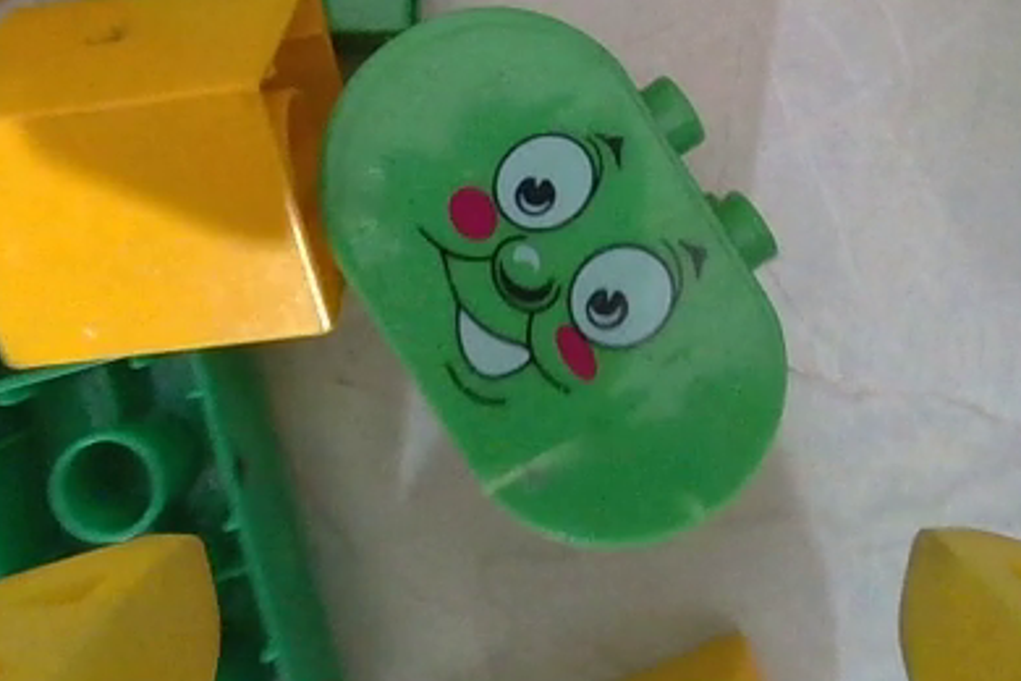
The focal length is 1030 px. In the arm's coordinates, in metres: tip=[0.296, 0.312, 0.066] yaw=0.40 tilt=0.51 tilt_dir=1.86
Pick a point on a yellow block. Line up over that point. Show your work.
Yellow block: pixel (121, 171)
Spot straight below the gripper: (545, 529)
Offset right in the picture: about -0.042 m
Offset up in the picture: about 0.039 m
Picture right, in the arm's axes = (cos(yaw), sin(yaw)) = (cos(0.40), sin(0.40)) = (0.921, 0.389)
Picture up, in the arm's axes = (-sin(yaw), cos(yaw)) = (-0.389, 0.921)
Move = offset right * picture right + offset up * picture up = -0.042 * (0.921, 0.389) + 0.039 * (-0.389, 0.921) = (-0.054, 0.020) m
New position = tip + move = (0.296, 0.312) + (-0.054, 0.020) = (0.242, 0.332) m
Distance to move = sqrt((-0.054)^2 + 0.020^2) = 0.058 m
Lined up to begin with (within 0.02 m)? 0.058 >= 0.02, so no
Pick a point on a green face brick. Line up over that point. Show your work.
Green face brick: pixel (558, 278)
Spot straight below the gripper: (545, 529)
Offset right in the picture: about 0.002 m
Offset up in the picture: about 0.027 m
Picture right, in the arm's axes = (cos(yaw), sin(yaw)) = (cos(0.40), sin(0.40)) = (0.921, 0.389)
Picture up, in the arm's axes = (-sin(yaw), cos(yaw)) = (-0.389, 0.921)
Move = offset right * picture right + offset up * picture up = 0.002 * (0.921, 0.389) + 0.027 * (-0.389, 0.921) = (-0.009, 0.026) m
New position = tip + move = (0.296, 0.312) + (-0.009, 0.026) = (0.287, 0.338) m
Distance to move = sqrt((-0.009)^2 + 0.026^2) = 0.028 m
Lined up to begin with (within 0.02 m)? 0.028 >= 0.02, so no
